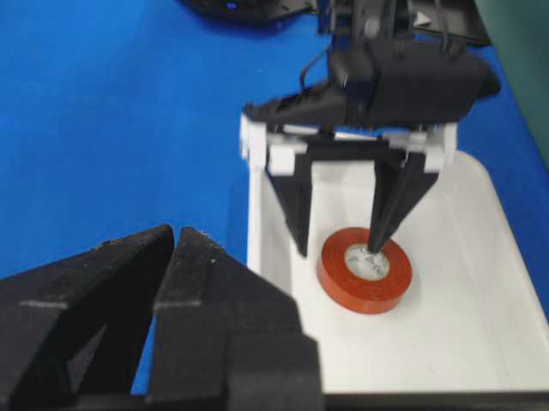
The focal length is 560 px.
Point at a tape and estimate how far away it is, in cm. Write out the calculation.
Location: (366, 282)
Endpoints: (322, 252), (405, 291)
Apparent span = sqrt((405 - 322)^2 + (291 - 252)^2) = 92 px
Real span: about 6.8 cm
Distance from the camera = focal length * real span / apparent span = 560 * 6.8 / 92 = 41.4 cm
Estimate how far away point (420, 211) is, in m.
0.510
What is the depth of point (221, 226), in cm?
45.7
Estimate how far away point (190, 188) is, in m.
0.480
